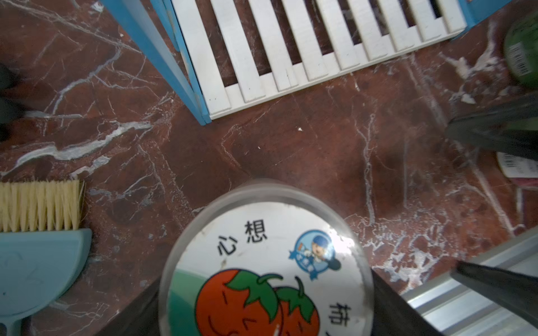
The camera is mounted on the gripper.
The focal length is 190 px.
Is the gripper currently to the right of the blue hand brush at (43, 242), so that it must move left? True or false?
true
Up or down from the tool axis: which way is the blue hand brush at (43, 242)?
down
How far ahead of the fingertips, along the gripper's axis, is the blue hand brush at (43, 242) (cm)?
about 4.8 cm
